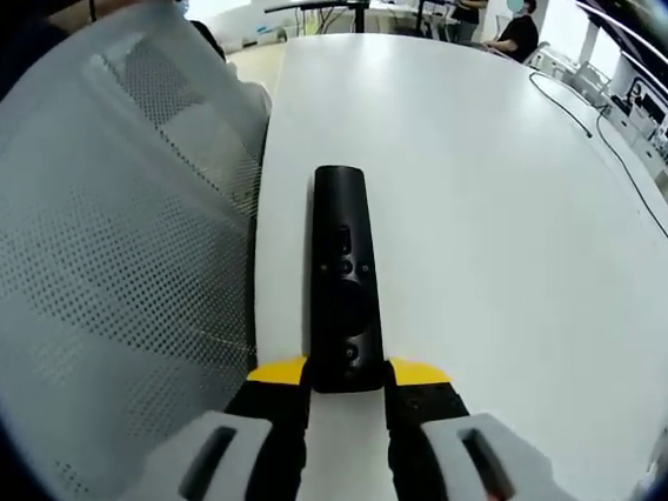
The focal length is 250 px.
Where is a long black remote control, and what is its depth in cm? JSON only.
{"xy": [346, 358], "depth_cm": 11.1}
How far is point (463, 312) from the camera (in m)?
0.140
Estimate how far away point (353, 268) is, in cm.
13.3
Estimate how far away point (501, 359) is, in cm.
12.3
